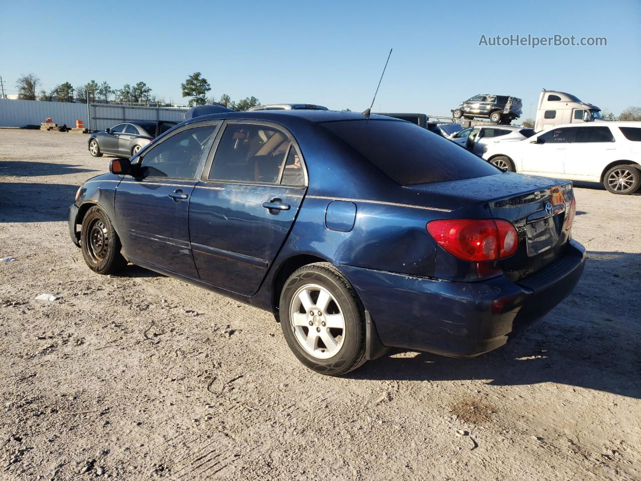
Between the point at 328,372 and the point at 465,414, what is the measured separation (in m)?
0.84

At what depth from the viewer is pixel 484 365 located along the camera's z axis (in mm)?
3436

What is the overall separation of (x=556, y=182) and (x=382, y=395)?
1841 millimetres

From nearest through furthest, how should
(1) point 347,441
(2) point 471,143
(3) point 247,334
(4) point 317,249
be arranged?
(1) point 347,441, (4) point 317,249, (3) point 247,334, (2) point 471,143

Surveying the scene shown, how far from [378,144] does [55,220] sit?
6.03 metres

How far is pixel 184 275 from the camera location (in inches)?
165

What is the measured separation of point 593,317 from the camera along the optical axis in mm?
4188

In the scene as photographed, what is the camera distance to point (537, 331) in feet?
12.8

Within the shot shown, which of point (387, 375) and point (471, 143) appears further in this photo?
point (471, 143)

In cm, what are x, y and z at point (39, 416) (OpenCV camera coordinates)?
(-147, 92, 270)

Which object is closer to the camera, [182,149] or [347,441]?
[347,441]

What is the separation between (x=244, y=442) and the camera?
8.30 ft

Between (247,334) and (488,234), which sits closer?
(488,234)

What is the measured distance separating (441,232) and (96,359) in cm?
235

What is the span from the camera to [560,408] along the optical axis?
290cm

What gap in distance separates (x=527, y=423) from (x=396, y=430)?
0.71 m

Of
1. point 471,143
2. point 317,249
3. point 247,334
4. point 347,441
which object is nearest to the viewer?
point 347,441

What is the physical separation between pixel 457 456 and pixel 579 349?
1.68m

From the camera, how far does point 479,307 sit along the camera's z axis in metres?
2.62

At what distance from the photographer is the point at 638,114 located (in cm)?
5553

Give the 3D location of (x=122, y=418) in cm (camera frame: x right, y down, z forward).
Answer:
(-104, 94, 271)

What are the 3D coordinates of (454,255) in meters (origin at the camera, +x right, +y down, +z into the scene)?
(0.69, 0.08, 2.66)

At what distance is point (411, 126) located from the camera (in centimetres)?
402
